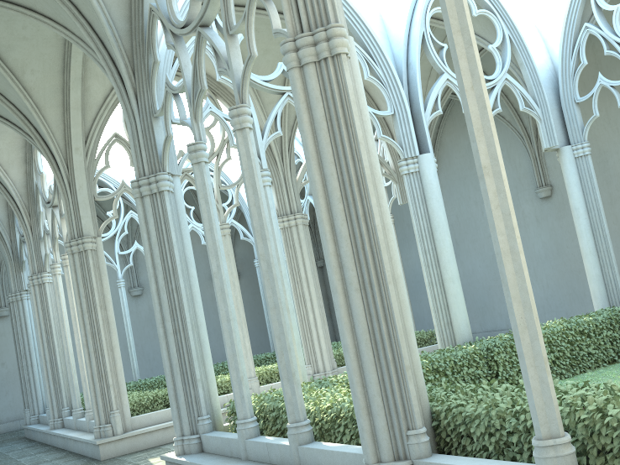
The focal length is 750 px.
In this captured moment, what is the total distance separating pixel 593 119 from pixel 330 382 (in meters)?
7.78

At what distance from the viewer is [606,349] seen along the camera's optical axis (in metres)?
12.4

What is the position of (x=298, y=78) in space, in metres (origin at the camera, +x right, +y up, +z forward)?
(-0.09, 1.26, 6.12)

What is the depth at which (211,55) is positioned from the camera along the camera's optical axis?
36.1 feet

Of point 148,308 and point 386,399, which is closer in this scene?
point 386,399

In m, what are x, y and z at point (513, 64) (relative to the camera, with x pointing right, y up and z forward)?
(3.98, 3.29, 14.58)

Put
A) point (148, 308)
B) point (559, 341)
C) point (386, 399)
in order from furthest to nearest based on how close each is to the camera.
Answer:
point (148, 308) → point (559, 341) → point (386, 399)

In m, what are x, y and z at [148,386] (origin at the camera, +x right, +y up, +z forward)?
(-4.71, -4.49, 21.65)

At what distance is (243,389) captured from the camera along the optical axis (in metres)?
8.45

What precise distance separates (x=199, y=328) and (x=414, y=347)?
4.63 metres

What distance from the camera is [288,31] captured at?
20.4 feet

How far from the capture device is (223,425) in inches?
393

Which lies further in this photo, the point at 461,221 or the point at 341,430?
the point at 461,221

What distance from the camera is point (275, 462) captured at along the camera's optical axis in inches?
305

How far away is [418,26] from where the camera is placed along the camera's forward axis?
12.9m

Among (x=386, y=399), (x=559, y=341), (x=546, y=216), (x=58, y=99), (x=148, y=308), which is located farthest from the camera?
(x=148, y=308)

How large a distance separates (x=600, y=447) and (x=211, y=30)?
5963 mm

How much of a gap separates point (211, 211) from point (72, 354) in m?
9.35

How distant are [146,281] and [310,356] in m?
13.1

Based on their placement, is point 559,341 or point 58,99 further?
point 58,99

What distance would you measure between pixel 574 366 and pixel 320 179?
7.79 m

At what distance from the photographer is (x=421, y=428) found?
224 inches

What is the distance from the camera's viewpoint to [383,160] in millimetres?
18063
